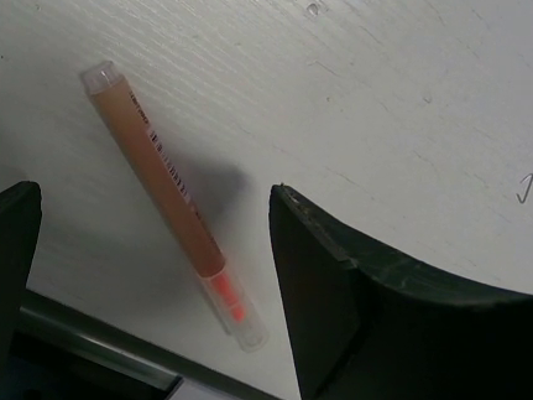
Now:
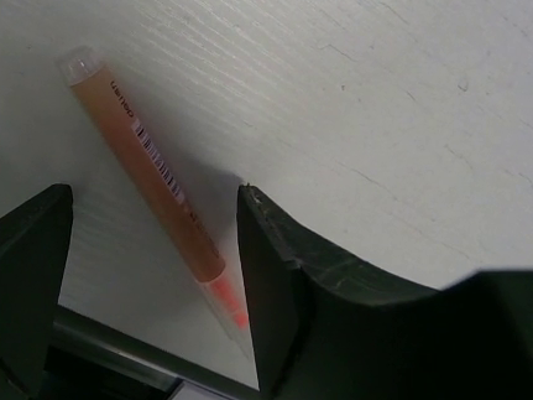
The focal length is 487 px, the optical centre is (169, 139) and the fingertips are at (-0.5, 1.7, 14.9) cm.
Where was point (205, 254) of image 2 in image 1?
[208, 251]
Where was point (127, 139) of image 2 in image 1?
[142, 143]
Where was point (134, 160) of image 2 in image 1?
[145, 163]
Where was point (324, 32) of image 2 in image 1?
[312, 51]
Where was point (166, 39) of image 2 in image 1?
[176, 54]
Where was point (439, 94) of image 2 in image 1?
[408, 106]
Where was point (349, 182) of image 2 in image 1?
[333, 184]
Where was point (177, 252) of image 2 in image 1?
[180, 249]
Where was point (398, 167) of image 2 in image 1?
[375, 170]
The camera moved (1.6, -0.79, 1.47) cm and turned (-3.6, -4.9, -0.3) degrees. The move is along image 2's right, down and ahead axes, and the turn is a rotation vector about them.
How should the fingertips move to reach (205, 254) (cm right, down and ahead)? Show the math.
In image 1: (208, 251)
Lens distortion: small
Corrected for the turn = (208, 251) rotated by (3.6, 4.9, 0.3) degrees = (249, 220)
Parallax in x = 249 − 205 = 44 px
Pixels from centre = 249 − 169 = 80 px
Depth = (focal length × move right − pixels from centre × move ahead) ÷ parallax = (487 × 1.6 − 80 × 1.47) ÷ 44 = (779.2 − 117.6) ÷ 44 = 661.6 ÷ 44 = 15.0 cm
Right of the camera = (x − centre x) × depth ÷ focal length = (205 − 169) × 15.0 ÷ 487 = 1.1 cm
Down from the camera = (y − centre y) × depth ÷ focal length = (254 − 139) × 15.0 ÷ 487 = 3.5 cm
Offset = (right, down, depth) − fingertips = (1.1, 3.5, 15.0) − (-0.5, 1.7, 14.9) = (1.6, 1.8, 0.1) cm
Would the fingertips close on that exact spot? maybe
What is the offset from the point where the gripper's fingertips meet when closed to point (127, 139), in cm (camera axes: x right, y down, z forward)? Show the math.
In image 1: (142, 143)
Lens distortion: small
Corrected for the turn = (142, 143) rotated by (3.6, 4.9, 0.3) degrees = (184, 112)
Parallax in x = 184 − 127 = 57 px
Pixels from centre = 184 − 169 = 15 px
Depth = (focal length × move right − pixels from centre × move ahead) ÷ parallax = (487 × 1.6 − 15 × 1.47) ÷ 57 = (779.2 − 22.05) ÷ 57 = 757.15 ÷ 57 = 13.3 cm
Right of the camera = (x − centre x) × depth ÷ focal length = (127 − 169) × 13.3 ÷ 487 = -1.1 cm
Down from the camera = (y − centre y) × depth ÷ focal length = (139 − 139) × 13.3 ÷ 487 = 0.0 cm
Offset = (right, down, depth) − fingertips = (-1.1, 0.0, 13.3) − (-0.5, 1.7, 14.9) = (-0.6, -1.7, -1.6) cm
Would the fingertips close on that exact spot? no
